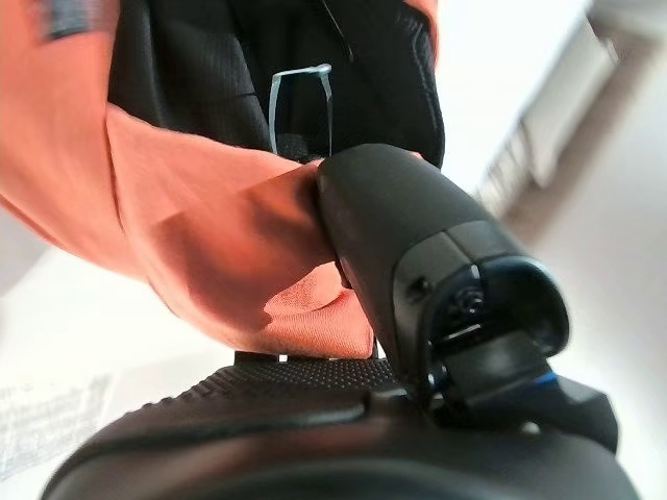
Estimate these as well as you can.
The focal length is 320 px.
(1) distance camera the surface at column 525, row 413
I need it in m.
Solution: That's 0.050 m.
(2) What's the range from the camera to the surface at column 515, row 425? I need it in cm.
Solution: 5.0 cm, roughly.
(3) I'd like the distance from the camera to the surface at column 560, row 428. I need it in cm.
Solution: About 5.1 cm from the camera.
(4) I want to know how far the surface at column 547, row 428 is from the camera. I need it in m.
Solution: It's roughly 0.051 m from the lens.
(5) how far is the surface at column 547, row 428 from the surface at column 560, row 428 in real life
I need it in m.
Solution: They're about 0.002 m apart.
